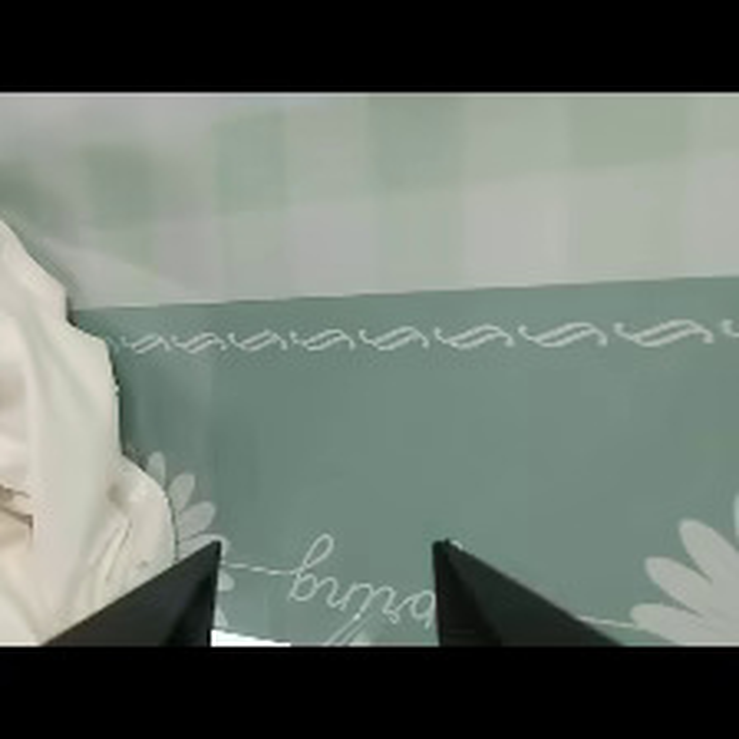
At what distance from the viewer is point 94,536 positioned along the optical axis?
0.400m

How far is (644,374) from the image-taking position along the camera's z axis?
28.3cm

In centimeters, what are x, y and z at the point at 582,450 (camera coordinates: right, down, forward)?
(10.3, 1.6, 29.9)

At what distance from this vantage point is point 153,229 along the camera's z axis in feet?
1.248

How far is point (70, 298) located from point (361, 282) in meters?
0.179

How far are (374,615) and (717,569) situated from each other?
0.153 m

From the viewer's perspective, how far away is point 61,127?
393 millimetres

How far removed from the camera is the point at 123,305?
0.400 metres

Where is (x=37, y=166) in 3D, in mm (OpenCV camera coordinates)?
(-152, -131, 406)

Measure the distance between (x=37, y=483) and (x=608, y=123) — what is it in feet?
0.999

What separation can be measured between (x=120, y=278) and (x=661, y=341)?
26.3 centimetres

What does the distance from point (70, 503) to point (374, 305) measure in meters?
0.188

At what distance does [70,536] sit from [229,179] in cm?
19.8

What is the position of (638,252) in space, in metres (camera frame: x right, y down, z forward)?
(0.116, -0.058, 0.277)

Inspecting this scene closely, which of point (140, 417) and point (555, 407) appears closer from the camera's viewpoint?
point (555, 407)

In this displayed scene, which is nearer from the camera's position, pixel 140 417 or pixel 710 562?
pixel 710 562

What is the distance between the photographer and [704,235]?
0.874ft

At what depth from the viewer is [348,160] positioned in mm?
322

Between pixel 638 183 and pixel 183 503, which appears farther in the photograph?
pixel 183 503

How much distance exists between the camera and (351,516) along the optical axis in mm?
359

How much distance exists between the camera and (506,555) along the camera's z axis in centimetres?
32.3
